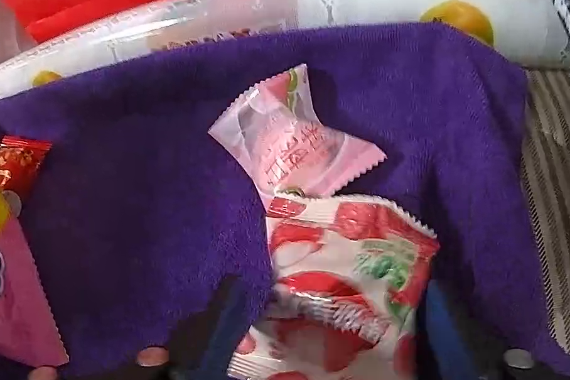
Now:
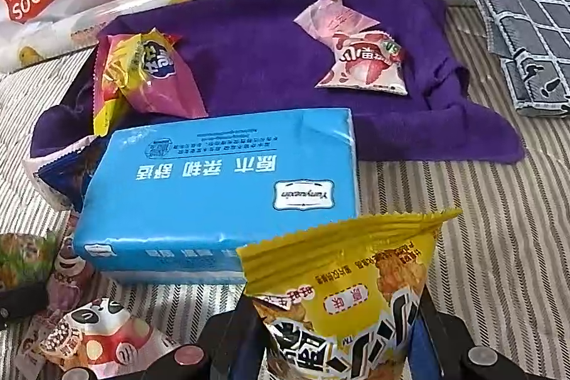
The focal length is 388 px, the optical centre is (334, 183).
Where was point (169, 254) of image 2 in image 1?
out of view
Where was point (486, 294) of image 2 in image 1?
out of view
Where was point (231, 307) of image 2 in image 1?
out of view
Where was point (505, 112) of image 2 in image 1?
out of view
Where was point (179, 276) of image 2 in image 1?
out of view
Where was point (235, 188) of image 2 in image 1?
out of view
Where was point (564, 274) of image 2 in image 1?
out of view
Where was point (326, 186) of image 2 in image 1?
out of view
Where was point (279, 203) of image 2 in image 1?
out of view
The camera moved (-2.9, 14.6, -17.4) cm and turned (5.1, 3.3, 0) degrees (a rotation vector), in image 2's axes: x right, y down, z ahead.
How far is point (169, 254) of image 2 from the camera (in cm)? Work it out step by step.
Match in image 1: out of view, so can't triangulate
Estimated depth ≈ 17.3 cm
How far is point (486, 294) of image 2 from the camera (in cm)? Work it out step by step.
Match in image 1: out of view, so can't triangulate
Estimated depth ≈ 19.9 cm
